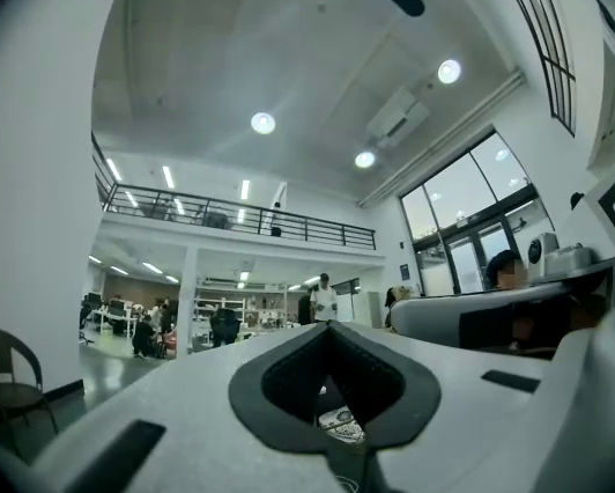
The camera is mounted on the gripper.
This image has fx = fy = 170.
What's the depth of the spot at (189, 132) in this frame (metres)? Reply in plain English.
Somewhere near 3.93m.

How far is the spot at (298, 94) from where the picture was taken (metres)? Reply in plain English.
That's 3.47m.

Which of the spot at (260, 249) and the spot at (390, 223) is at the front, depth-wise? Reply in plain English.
It looks like the spot at (260, 249) is nearer.

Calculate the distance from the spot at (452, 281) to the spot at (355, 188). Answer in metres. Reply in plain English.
Best guess: 4.32m.

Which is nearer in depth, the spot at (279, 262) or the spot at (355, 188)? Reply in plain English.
The spot at (279, 262) is closest.

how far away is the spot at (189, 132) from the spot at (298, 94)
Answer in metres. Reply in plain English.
Just about 3.23m.

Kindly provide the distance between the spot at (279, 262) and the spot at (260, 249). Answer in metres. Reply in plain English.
Best guess: 0.75m.

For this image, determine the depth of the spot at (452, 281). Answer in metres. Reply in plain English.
I'd estimate 3.53m.

